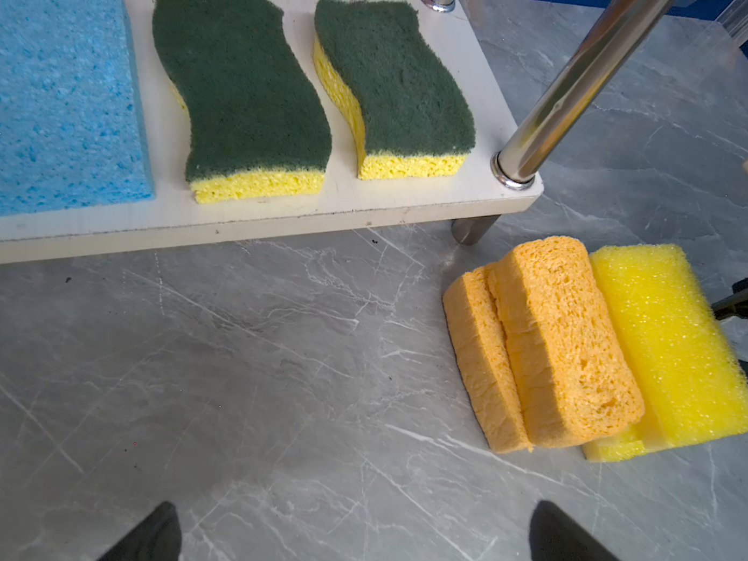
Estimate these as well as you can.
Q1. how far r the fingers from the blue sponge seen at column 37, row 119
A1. 20.2 cm

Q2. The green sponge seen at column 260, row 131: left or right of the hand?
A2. left

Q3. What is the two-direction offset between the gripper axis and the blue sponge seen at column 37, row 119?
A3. left by 13.8 cm / up by 8.9 cm

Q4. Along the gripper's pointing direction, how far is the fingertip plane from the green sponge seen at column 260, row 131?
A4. 12.9 cm

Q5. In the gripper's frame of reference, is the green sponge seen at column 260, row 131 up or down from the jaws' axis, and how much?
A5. up by 8.4 cm

